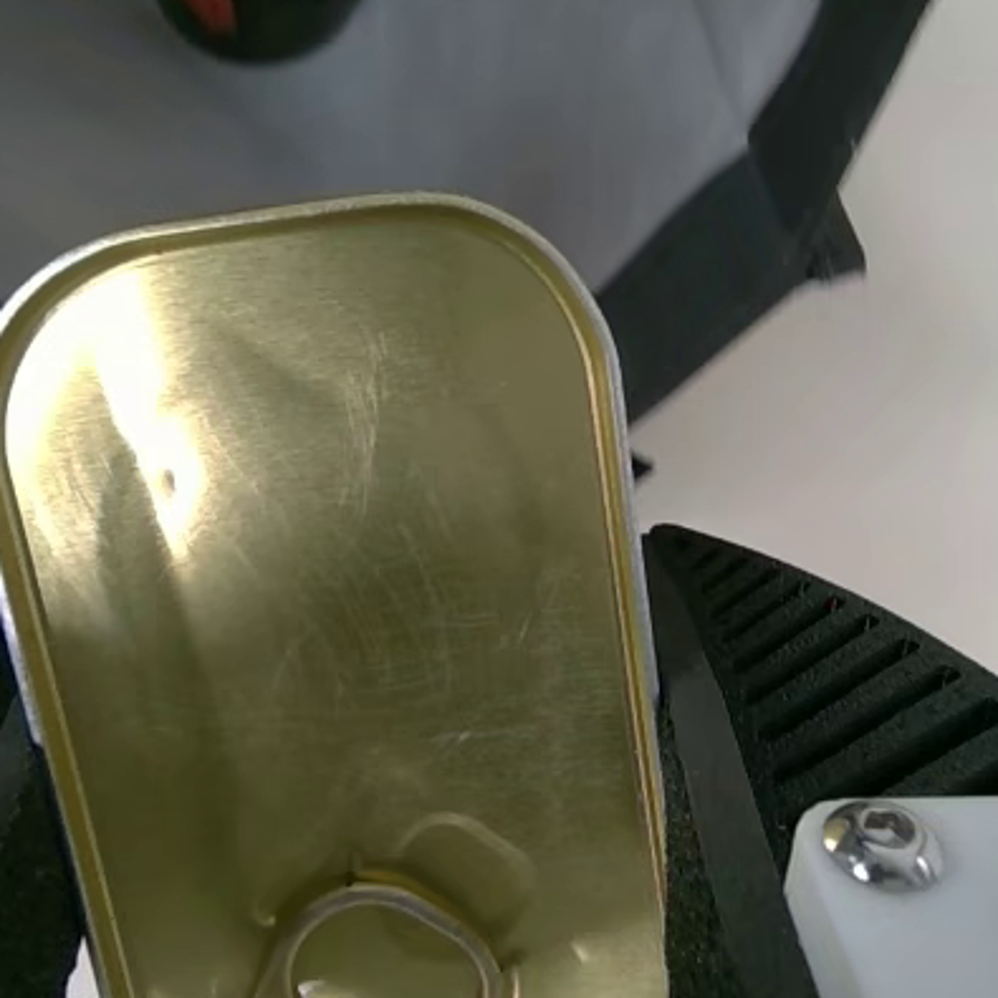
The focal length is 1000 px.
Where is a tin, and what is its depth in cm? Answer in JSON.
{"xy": [334, 617], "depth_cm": 8.7}
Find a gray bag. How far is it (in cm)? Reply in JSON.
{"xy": [536, 97], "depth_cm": 28.4}
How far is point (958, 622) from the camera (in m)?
0.287
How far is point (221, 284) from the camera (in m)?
0.084
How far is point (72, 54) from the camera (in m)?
0.276
